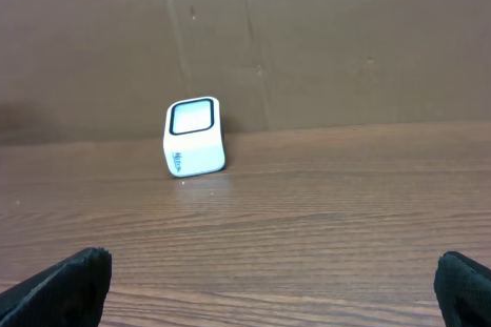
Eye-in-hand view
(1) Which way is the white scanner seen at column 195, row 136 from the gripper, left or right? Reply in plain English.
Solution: Relative to the gripper, the white scanner seen at column 195, row 136 is on the left.
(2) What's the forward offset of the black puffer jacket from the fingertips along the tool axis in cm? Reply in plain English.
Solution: This photo doesn't show any black puffer jacket.
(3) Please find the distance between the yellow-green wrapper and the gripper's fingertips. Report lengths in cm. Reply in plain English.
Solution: No yellow-green wrapper in view, so I can't say.
